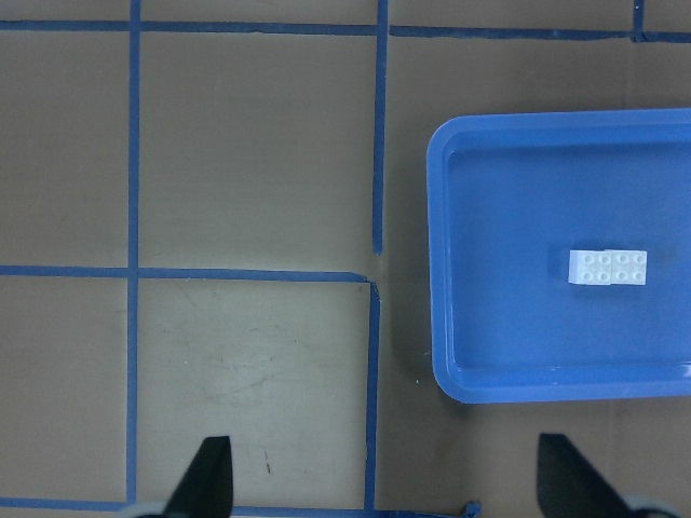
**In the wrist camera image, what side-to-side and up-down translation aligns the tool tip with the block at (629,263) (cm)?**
right: 25.0 cm; up: 1.9 cm

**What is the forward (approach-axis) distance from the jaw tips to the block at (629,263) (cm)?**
31.7 cm

